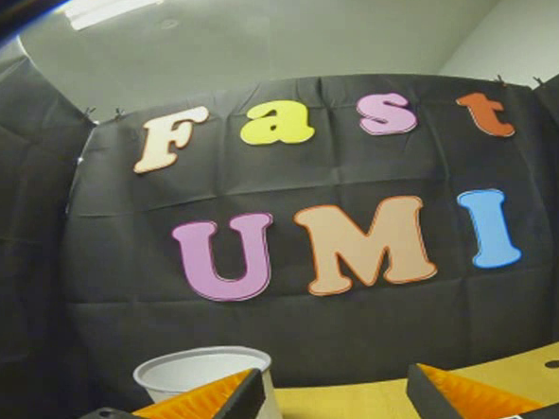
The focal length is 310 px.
Operator: What's the range from the camera to the spot at (447, 261)?
Robot: 51.5cm
Operator: The spot at (542, 160) is how far from the camera?
Robot: 53.2cm
Operator: What's the depth of the spot at (479, 201) in this frame?
Robot: 53.3cm
Operator: What's the as-the-crow-flies distance from the spot at (523, 302) to the spot at (447, 261)?
Robot: 22.7cm
Operator: Give the depth of the spot at (477, 222) relative to the camera.
Robot: 52.4cm
Operator: I need the actual distance from the spot at (295, 282) to the spot at (369, 374), not the on-screen one.
Robot: 25.8cm
Operator: How long would a straight line from the spot at (479, 201) to the spot at (477, 222) be?
Robot: 5.2cm
